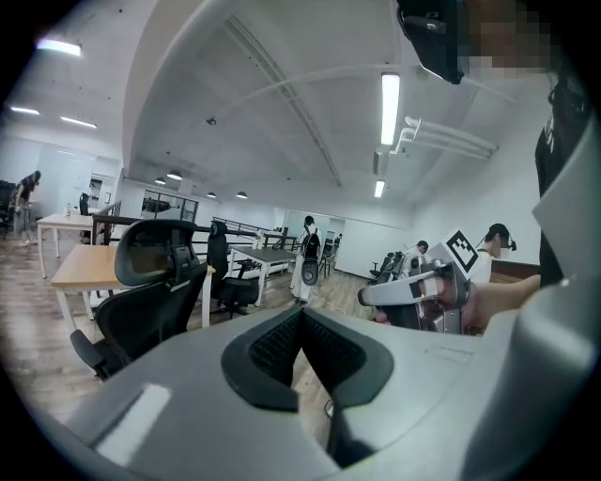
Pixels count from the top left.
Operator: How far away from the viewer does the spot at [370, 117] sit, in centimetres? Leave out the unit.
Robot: 195
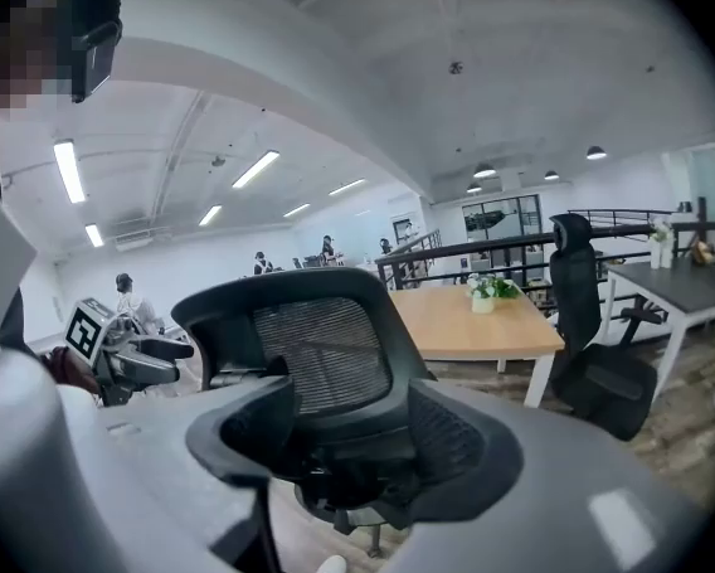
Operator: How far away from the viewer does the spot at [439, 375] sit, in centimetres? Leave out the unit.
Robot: 150
